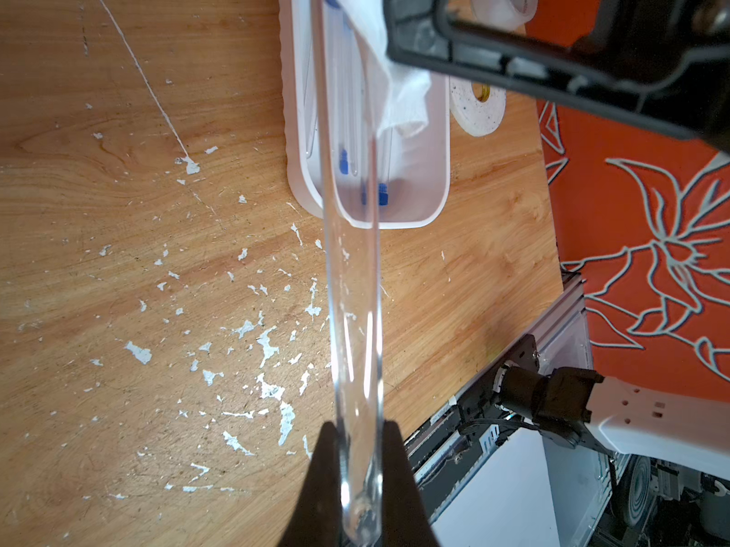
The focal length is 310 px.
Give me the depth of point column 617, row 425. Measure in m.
0.348m

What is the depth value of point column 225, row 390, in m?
0.269m

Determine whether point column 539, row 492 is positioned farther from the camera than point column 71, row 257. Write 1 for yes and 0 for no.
1

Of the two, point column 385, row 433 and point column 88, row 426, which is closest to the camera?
Point column 385, row 433

